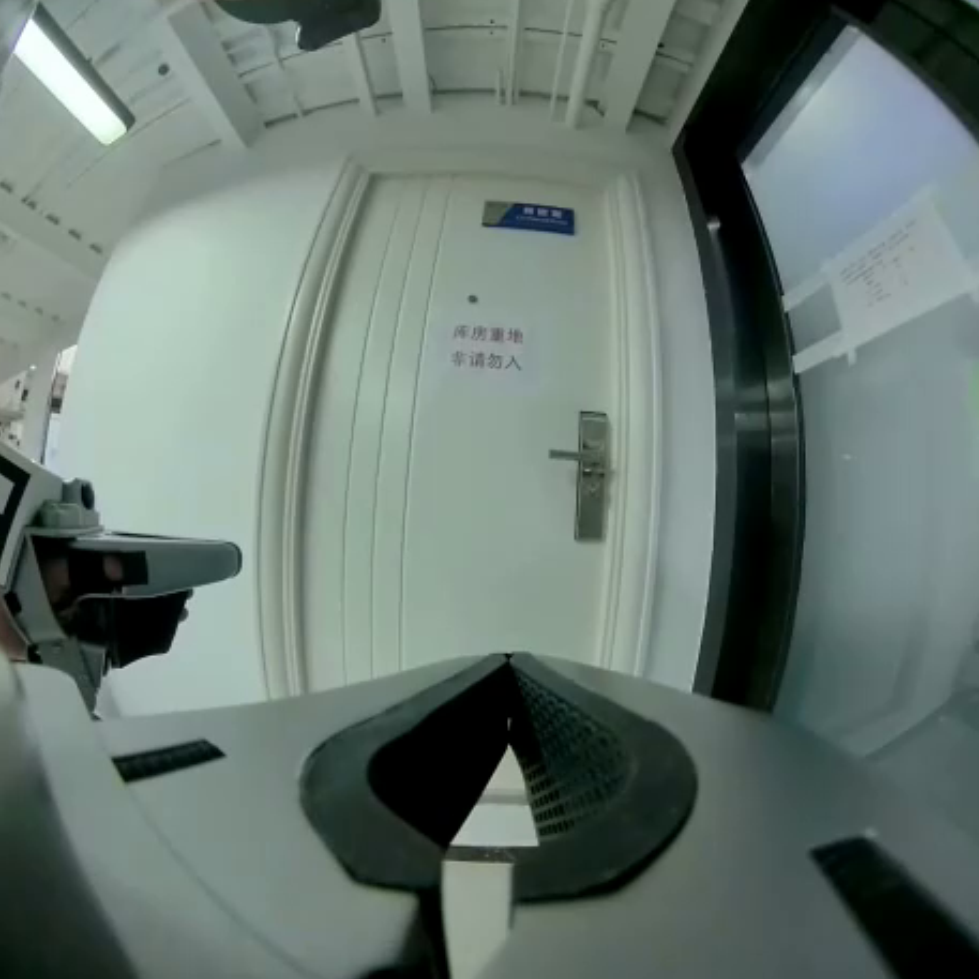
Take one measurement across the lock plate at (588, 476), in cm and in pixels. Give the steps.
Physical size: about 32.9 cm
Edge pixels: (580, 414), (580, 540)
Apparent size = 540 - 414 = 126 px
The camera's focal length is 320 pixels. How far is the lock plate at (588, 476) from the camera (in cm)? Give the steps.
Depth = focal length * physical size / apparent size = 320 * 32.9 / 126 = 83.6 cm
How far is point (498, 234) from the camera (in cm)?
84.3
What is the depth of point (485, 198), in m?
0.847
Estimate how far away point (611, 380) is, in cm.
83.5
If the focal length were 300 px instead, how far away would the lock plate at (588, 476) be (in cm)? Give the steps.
Depth = focal length * physical size / apparent size = 300 * 32.9 / 126 = 78.3 cm
